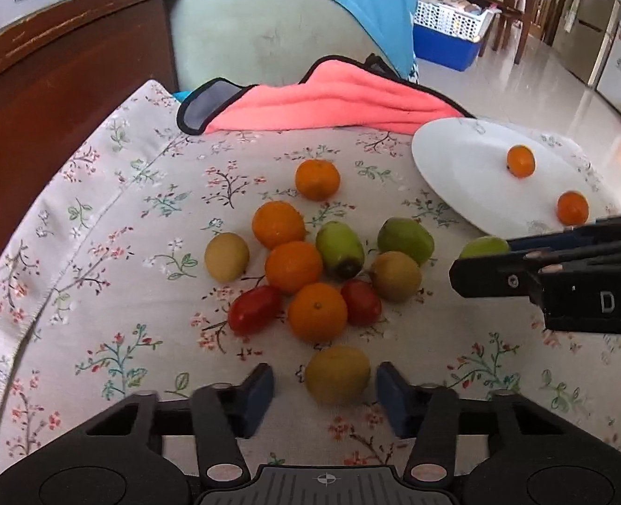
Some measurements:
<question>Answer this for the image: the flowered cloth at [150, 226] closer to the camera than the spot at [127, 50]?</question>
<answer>yes</answer>
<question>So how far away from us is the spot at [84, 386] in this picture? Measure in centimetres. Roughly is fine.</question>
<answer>around 16 cm</answer>
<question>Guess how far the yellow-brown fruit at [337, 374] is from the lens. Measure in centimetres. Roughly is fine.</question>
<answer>around 15 cm</answer>
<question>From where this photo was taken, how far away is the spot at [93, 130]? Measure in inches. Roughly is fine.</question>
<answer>around 11 in</answer>
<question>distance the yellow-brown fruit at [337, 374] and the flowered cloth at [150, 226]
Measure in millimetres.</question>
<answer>around 174 mm</answer>
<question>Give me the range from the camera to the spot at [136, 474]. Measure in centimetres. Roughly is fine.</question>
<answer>around 5 cm</answer>
